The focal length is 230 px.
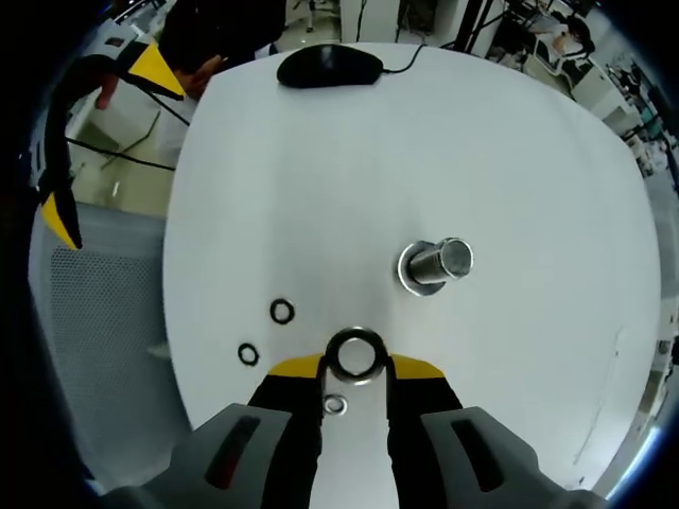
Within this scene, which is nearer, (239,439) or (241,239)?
(239,439)

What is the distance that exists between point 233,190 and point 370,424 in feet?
0.737

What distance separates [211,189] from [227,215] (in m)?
0.037

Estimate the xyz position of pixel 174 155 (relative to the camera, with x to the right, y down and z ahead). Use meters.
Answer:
(-0.598, -0.362, 0.547)

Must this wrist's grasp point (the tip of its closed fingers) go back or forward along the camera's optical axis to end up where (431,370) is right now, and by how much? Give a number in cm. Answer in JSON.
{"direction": "back", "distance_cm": 4.2}

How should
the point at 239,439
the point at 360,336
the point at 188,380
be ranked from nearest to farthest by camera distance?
the point at 239,439 → the point at 360,336 → the point at 188,380

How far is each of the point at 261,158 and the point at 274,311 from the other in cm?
13.0

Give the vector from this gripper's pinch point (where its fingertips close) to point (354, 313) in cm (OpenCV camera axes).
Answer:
(0.1, -2.4, 2.8)

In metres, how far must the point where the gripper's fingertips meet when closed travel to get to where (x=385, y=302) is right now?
0.048

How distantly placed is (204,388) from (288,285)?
0.435 feet

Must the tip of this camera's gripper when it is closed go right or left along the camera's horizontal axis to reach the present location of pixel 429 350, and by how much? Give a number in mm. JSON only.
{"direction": "right", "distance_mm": 56}

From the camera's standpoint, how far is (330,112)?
177mm

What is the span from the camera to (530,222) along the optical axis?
0.511ft

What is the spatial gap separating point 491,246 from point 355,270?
0.112 metres

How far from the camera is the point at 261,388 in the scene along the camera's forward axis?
0.071 m

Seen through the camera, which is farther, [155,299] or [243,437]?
[155,299]

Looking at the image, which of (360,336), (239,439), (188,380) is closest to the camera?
(239,439)

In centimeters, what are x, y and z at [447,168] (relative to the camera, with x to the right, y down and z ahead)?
(8.4, -7.7, 16.5)

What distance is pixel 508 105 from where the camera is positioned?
0.573 ft

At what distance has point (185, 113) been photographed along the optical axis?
1.700 feet

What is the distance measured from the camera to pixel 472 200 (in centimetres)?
16.0

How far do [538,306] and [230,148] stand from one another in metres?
0.324

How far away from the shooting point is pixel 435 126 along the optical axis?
0.171 metres

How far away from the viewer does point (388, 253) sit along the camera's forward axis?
0.518 feet

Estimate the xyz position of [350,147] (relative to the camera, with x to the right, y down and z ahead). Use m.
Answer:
(0.003, -0.093, 0.171)

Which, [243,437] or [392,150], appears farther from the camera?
[392,150]

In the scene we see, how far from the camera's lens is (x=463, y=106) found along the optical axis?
174 millimetres
